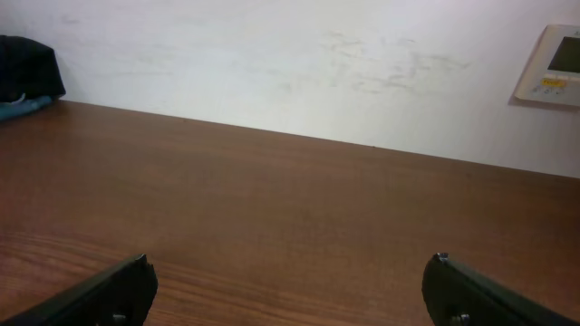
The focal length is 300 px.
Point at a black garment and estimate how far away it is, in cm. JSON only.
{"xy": [29, 68], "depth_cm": 57.7}
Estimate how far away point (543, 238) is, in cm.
40.3
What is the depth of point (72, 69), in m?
0.631
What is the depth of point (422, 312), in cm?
28.4
